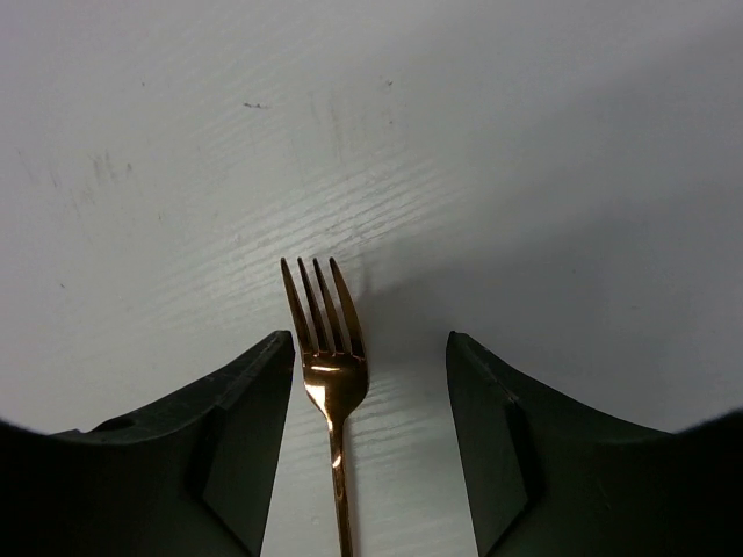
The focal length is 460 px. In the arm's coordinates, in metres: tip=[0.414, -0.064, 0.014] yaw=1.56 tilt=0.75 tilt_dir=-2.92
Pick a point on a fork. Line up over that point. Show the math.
Fork: at (326, 349)
Spot straight below the gripper: (372, 334)
Offset right in the image ≈ -0.016 m
Offset up in the image ≈ -0.005 m
Image right, in the arm's axes = (cos(yaw), sin(yaw)) = (cos(1.56), sin(1.56)) = (0.011, 1.000)
Image up, in the arm's axes = (-sin(yaw), cos(yaw)) = (-1.000, 0.011)
Move = offset right × image right + offset up × image up = -0.016 × (0.011, 1.000) + (-0.005) × (-1.000, 0.011) = (0.005, -0.016) m
New position = tip + move = (0.414, -0.064) + (0.005, -0.016) = (0.419, -0.080) m
Distance to move = √(0.005² + (-0.016)²) = 0.017 m
Lined up already (within 0.02 m)? 0.017 < 0.02, so yes
